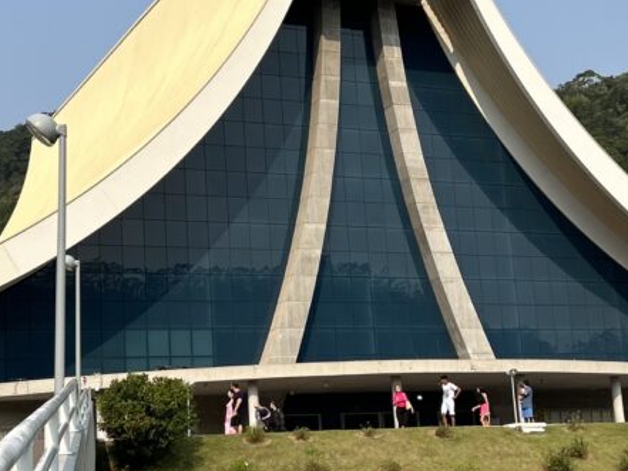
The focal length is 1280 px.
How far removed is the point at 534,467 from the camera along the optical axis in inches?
805

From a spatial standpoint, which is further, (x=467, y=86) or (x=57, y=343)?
(x=467, y=86)

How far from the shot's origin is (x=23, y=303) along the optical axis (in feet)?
87.9

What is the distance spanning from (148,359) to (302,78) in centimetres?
791

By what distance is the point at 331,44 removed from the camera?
100 feet

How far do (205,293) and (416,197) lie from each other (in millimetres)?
5478

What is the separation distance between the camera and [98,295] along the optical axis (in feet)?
89.7

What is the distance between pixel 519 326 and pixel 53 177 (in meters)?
16.6

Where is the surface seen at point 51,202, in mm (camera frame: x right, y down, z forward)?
(-7130, -895, 34540)

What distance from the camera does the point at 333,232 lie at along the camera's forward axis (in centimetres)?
2932

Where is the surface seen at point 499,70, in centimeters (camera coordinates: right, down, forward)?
(453, -405, 3129)

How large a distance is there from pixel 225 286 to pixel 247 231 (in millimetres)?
1433

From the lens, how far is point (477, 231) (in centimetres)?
3045

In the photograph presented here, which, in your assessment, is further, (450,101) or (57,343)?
(450,101)

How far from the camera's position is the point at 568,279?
30901mm

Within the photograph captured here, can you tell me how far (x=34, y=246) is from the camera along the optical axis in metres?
25.9

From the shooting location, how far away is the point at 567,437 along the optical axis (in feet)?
71.7

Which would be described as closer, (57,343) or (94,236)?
(57,343)

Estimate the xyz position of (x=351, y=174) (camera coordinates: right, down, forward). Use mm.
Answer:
(864, -1443, 29960)

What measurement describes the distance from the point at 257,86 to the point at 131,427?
41.2 feet

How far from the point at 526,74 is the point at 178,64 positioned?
883 cm
